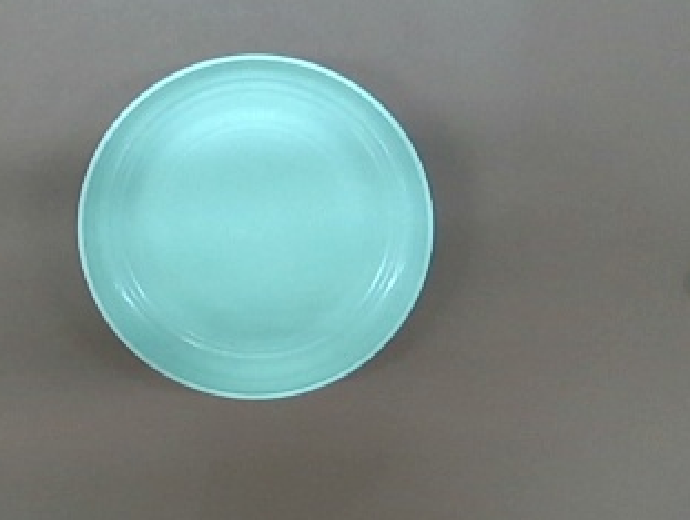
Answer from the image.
What's the camera depth reading for the green plate located at [258, 230]?
Approx. 50.3 cm.
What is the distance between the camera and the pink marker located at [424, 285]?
No pink marker in view.
